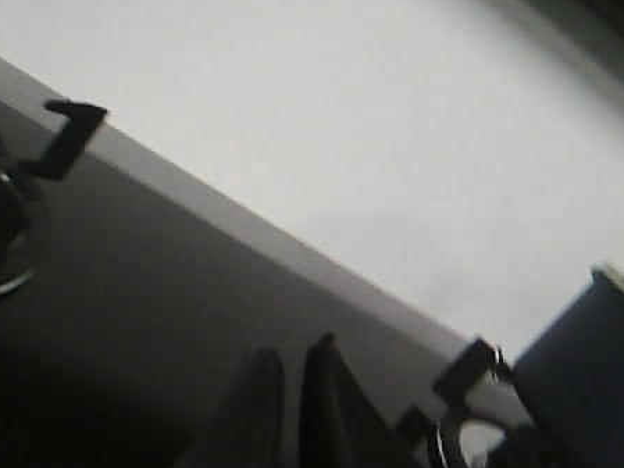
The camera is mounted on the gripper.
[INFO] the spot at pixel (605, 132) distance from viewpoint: 621 mm
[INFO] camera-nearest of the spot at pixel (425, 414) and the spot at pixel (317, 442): The spot at pixel (317, 442)
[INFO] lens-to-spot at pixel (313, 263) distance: 583 mm
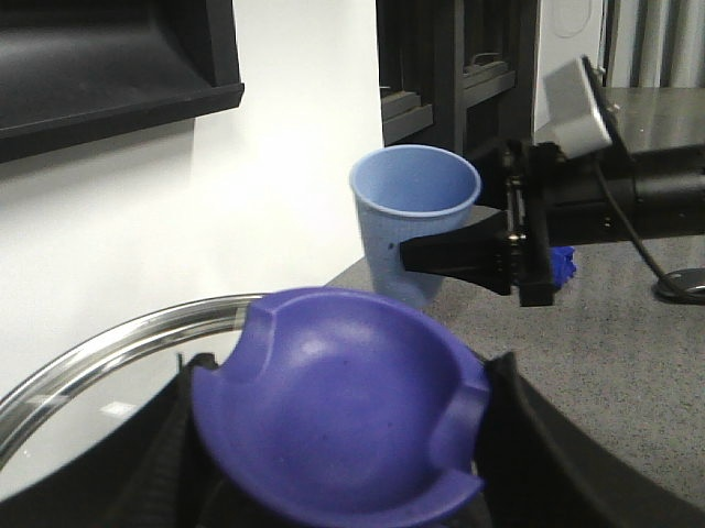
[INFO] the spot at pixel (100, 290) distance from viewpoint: 513 mm
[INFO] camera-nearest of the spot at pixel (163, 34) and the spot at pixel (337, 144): The spot at pixel (163, 34)
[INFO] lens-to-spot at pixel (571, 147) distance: 307 mm
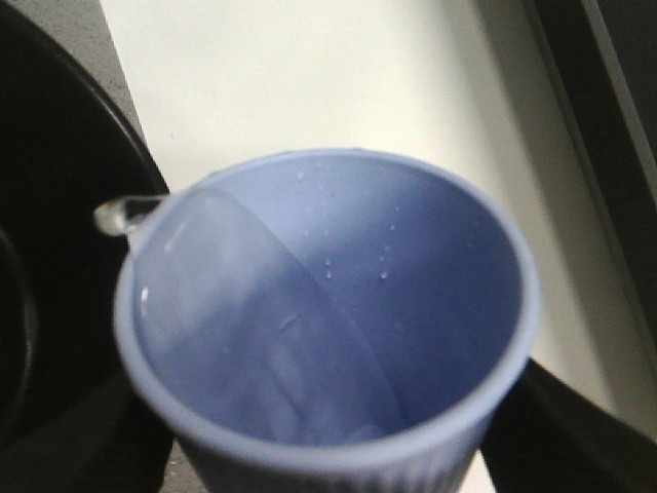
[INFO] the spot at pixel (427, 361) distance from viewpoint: 149 mm
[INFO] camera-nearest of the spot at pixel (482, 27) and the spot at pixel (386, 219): The spot at pixel (386, 219)
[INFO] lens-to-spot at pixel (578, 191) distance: 331 mm
